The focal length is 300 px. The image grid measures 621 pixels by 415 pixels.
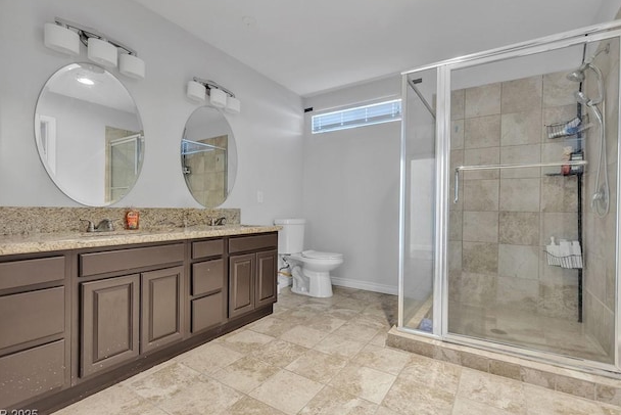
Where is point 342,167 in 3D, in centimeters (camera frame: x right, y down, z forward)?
(40, -51, 376)

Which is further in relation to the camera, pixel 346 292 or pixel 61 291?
pixel 346 292

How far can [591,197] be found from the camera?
2.18 metres

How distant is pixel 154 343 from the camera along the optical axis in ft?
5.83

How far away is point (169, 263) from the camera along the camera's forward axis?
1.86m

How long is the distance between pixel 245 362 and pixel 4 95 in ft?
6.69

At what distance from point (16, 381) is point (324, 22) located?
2852mm

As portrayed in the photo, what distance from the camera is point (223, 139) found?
2893 mm

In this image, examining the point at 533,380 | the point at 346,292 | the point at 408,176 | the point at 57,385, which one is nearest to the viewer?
the point at 57,385

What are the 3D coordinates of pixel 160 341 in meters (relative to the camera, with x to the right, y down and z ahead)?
(-0.91, 0.82, 1.81)

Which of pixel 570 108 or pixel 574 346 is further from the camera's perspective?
pixel 570 108

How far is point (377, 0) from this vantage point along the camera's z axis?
216 cm

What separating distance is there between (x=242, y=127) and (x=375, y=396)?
2.59m

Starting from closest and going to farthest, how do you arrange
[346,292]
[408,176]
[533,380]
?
[533,380], [408,176], [346,292]

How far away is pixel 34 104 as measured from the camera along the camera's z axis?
172cm

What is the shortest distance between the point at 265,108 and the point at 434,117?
1.90m

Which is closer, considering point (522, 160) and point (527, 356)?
point (527, 356)

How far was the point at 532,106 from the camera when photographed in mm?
2661

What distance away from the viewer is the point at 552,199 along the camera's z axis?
2.60 meters

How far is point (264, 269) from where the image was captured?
262cm

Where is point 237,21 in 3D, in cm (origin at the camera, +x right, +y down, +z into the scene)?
(-59, -149, 241)

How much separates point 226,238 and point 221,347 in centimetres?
77

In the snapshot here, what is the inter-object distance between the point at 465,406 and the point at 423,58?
9.47ft
